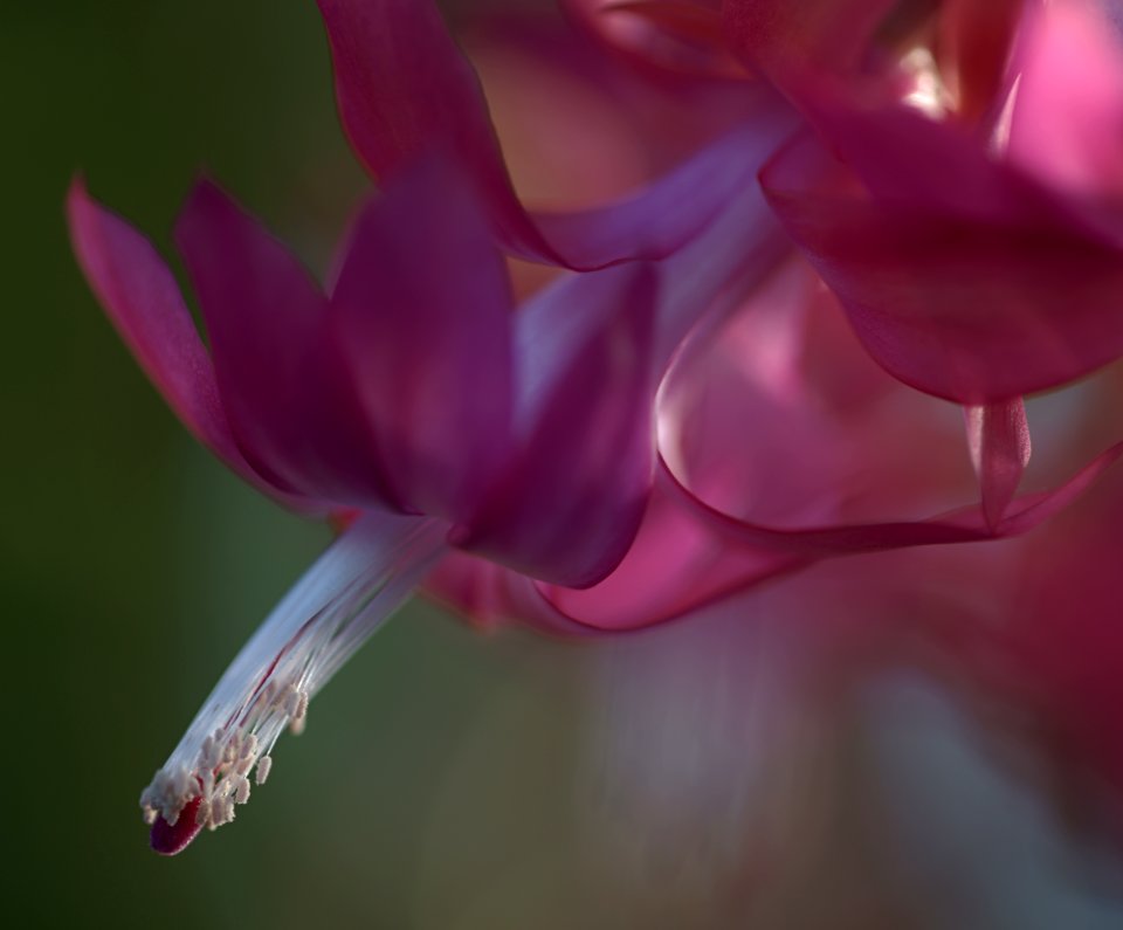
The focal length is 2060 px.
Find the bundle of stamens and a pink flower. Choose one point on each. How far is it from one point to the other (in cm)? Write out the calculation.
Bundle of stamens: at (286, 673), depth ≈ 13.2 cm
Pink flower: at (413, 405), depth ≈ 10.5 cm
Difference in the image plane ≈ 1.9 cm
Depth difference = 13.2 − 10.5 = 2.7 cm
Straight-line distance = √(difference in the image plane² + depth difference²) = √(1.9² + 2.7²) = 3.3 cm
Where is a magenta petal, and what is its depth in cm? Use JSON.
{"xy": [428, 341], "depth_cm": 10.2}
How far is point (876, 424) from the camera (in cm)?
14.0
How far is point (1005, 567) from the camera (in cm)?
16.6
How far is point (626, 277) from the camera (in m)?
0.116
